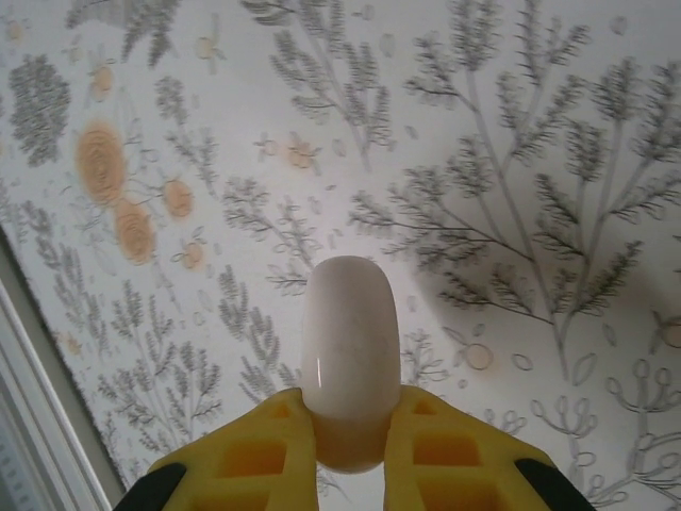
**dist the spot at (379, 226) to the spot at (469, 258)? In mm, please.**
33 mm.

**The spot at (189, 367) vs the spot at (505, 223): is the first one farther from the camera?**
Yes.

**How far off is the spot at (505, 223) from the spot at (189, 367)? In mm, please.**
164 mm.

**Compute the depth of the spot at (379, 226) in camera coordinates. In mm, please.**
147 mm.

**how far away is the spot at (469, 258) from the camera in this shot
In mm, please.**
135 mm.

**Please report the distance between the lens and the spot at (555, 16). In mm, please.**
113 mm.

**Please identify which of the spot at (154, 407) and the spot at (386, 204) is nearest the camera.**
The spot at (386, 204).

